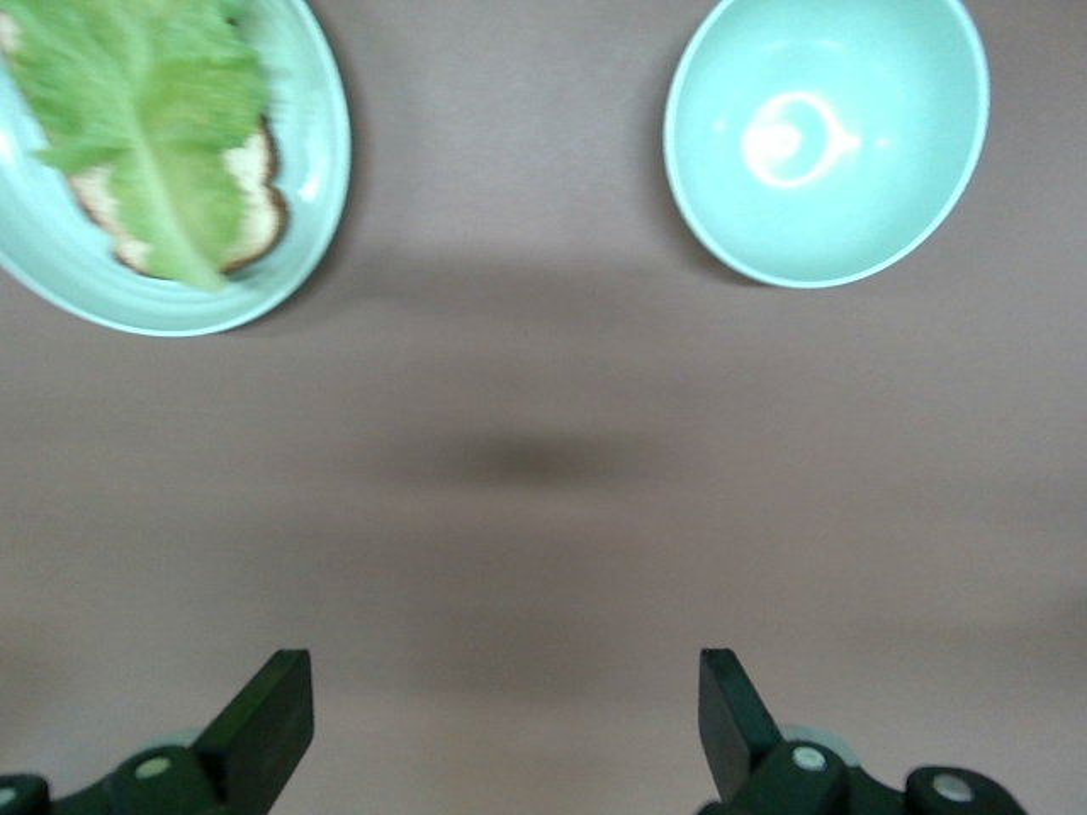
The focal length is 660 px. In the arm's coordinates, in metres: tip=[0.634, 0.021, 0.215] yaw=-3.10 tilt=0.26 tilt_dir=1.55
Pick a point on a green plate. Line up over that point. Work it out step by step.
Green plate: at (55, 250)
Where the gripper would land: (535, 394)
Offset right in the image ≈ -0.243 m
Offset up in the image ≈ 0.086 m
Image right, in the arm's axes = (cos(yaw), sin(yaw)) = (cos(-3.10), sin(-3.10)) = (-0.999, -0.042)
Image up, in the arm's axes = (-sin(yaw), cos(yaw)) = (0.042, -0.999)
Move = offset right × image right + offset up × image up = -0.243 × (-0.999, -0.042) + 0.086 × (0.042, -0.999) = (0.246, -0.076) m
New position = tip + move = (0.634, 0.021) + (0.246, -0.076) = (0.880, -0.055) m
Distance to move = √(0.246² + (-0.076)²) = 0.257 m
Already lined up (within 0.02 m)? 0.257 ≥ 0.02, so no
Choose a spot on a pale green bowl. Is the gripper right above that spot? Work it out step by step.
Pale green bowl: at (827, 119)
Where the gripper would land: (535, 394)
Offset right in the image ≈ 0.146 m
Offset up in the image ≈ 0.139 m
Image right, in the arm's axes = (cos(yaw), sin(yaw)) = (cos(-3.10), sin(-3.10)) = (-0.999, -0.042)
Image up, in the arm's axes = (-sin(yaw), cos(yaw)) = (0.042, -0.999)
Move = offset right × image right + offset up × image up = 0.146 × (-0.999, -0.042) + 0.139 × (0.042, -0.999) = (-0.140, -0.145) m
New position = tip + move = (0.634, 0.021) + (-0.140, -0.145) = (0.494, -0.124) m
Distance to move = √((-0.140)² + (-0.145)²) = 0.202 m
Lined up (within 0.02 m)? 0.202 ≥ 0.02, so no
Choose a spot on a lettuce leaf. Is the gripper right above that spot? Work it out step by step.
Lettuce leaf: at (145, 89)
Where the gripper would land: (535, 394)
Offset right in the image ≈ -0.168 m
Offset up in the image ≈ 0.157 m
Image right, in the arm's axes = (cos(yaw), sin(yaw)) = (cos(-3.10), sin(-3.10)) = (-0.999, -0.042)
Image up, in the arm's axes = (-sin(yaw), cos(yaw)) = (0.042, -0.999)
Move = offset right × image right + offset up × image up = -0.168 × (-0.999, -0.042) + 0.157 × (0.042, -0.999) = (0.174, -0.150) m
New position = tip + move = (0.634, 0.021) + (0.174, -0.150) = (0.808, -0.129) m
Distance to move = √(0.174² + (-0.150)²) = 0.230 m
Lined up (within 0.02 m)? 0.230 ≥ 0.02, so no
